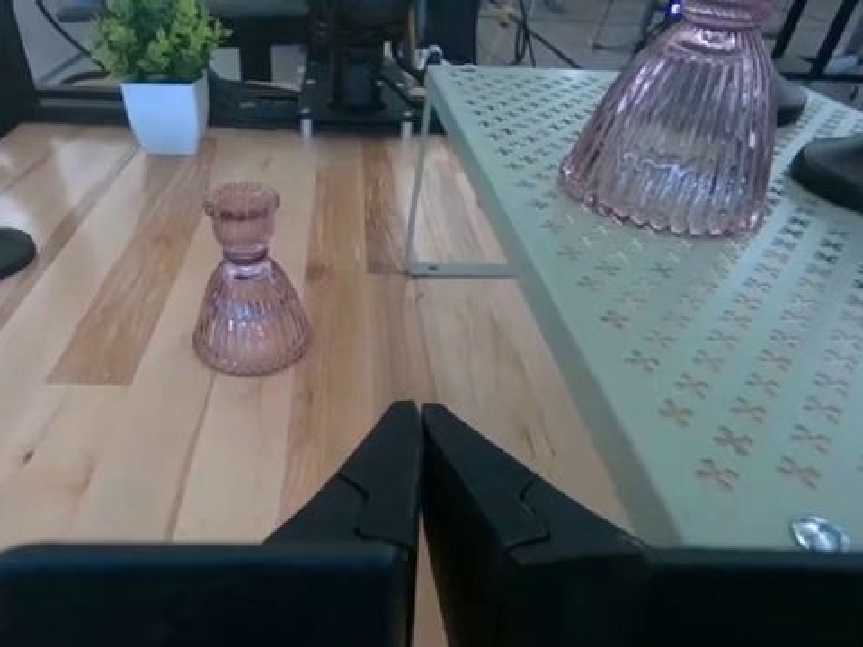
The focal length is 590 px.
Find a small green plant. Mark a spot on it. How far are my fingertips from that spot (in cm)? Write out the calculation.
Where the fingertips would meet: at (420, 427), depth ≈ 10.9 cm
Small green plant: at (157, 42), depth ≈ 49.2 cm
Ahead = object depth - fingertip depth = 49.2 - 10.9 = 38.3 cm
Right of the fingertips ≈ -18.5 cm
Down from the fingertips ≈ -26.0 cm
Distance = sqrt(ahead^2 + right^2 + down^2) = sqrt(38.3^2 + (-18.5)^2 + (-26.0)^2) = 49.9 cm
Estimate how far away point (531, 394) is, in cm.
32.0
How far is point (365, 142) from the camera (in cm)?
60.5
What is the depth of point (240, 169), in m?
0.539
